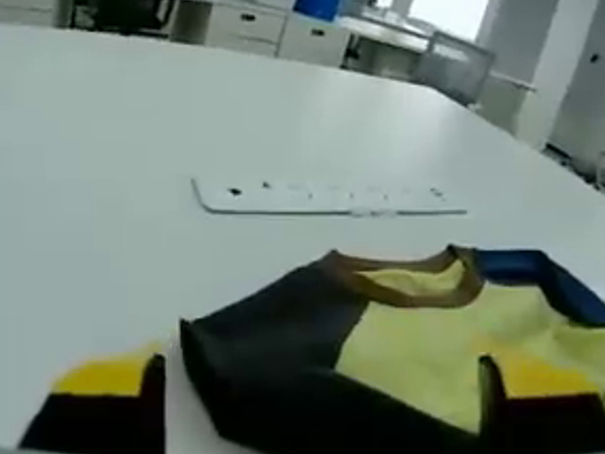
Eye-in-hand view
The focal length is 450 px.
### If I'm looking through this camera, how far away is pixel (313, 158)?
0.48 m

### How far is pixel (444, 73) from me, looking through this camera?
2.59 m

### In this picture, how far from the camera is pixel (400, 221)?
0.41 m

